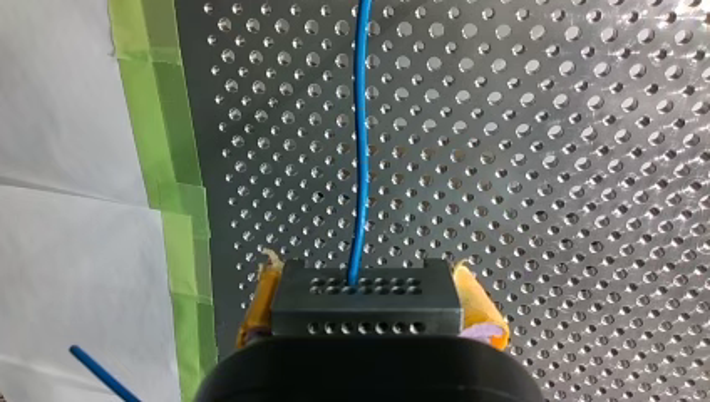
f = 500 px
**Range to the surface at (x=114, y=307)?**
48.4 cm

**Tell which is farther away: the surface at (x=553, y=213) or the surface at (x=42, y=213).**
The surface at (x=42, y=213)

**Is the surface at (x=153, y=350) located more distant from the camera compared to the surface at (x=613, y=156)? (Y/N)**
Y

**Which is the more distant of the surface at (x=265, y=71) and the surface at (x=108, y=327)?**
The surface at (x=108, y=327)

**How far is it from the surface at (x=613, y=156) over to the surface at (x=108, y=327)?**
47.1 cm

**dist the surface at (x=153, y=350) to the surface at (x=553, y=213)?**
38.8 cm

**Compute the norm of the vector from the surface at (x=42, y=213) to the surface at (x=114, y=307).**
10.7 cm

